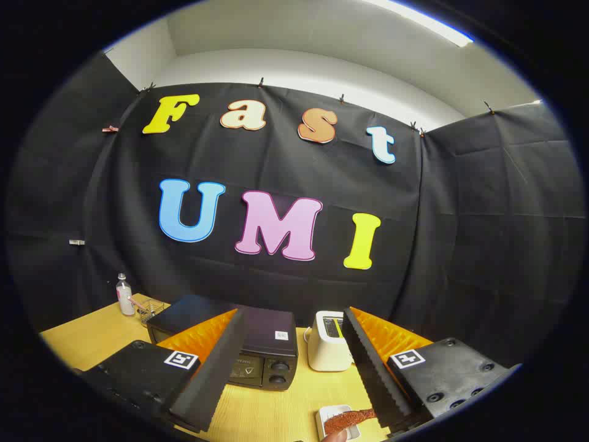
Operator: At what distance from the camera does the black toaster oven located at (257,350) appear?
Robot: 11.8 in.
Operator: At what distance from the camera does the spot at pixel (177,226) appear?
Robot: 30.9 in.
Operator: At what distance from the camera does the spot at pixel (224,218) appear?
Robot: 32.4 in.
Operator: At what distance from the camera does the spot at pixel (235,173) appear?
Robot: 33.0 in.
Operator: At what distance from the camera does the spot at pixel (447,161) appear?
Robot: 33.8 in.
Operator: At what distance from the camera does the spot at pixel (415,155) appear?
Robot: 39.8 in.
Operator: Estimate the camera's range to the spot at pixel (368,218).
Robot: 36.5 in.
